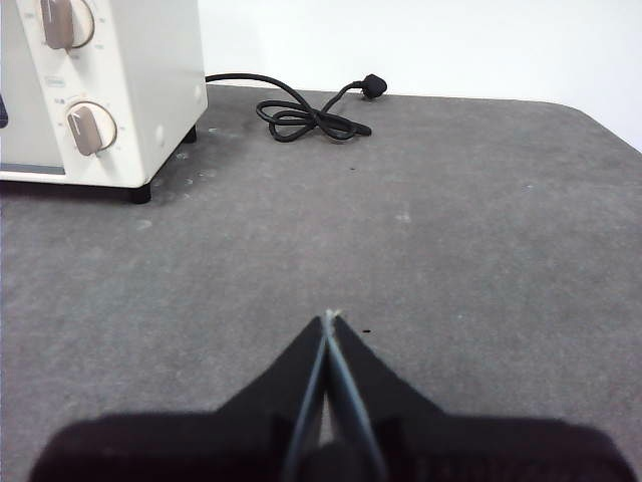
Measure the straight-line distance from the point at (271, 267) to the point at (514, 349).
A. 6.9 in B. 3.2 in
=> A
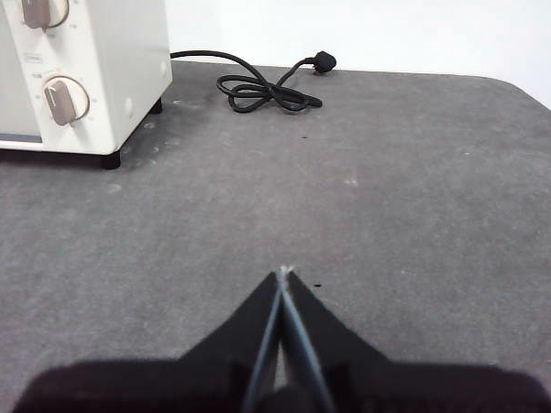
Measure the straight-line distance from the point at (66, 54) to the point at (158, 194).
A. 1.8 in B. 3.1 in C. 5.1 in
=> C
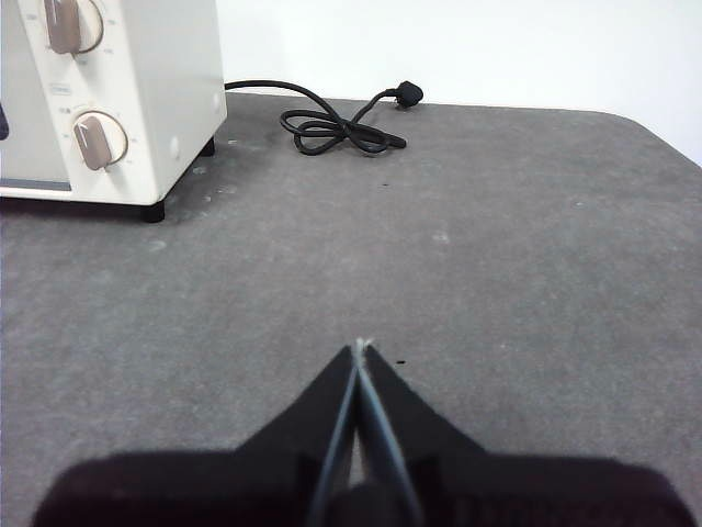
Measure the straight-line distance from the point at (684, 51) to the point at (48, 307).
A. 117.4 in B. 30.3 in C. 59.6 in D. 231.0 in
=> B
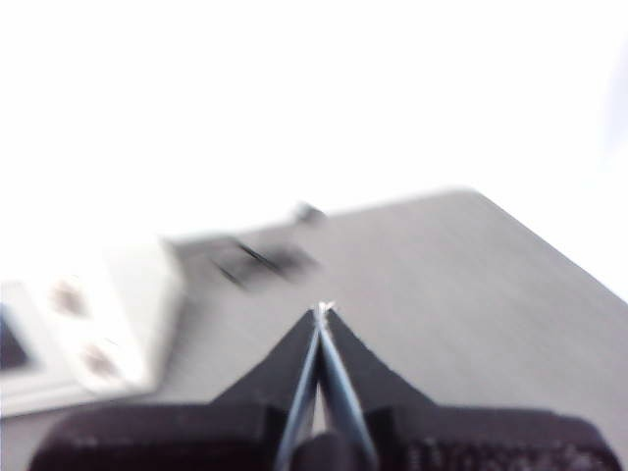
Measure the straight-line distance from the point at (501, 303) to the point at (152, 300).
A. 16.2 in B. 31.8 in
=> A
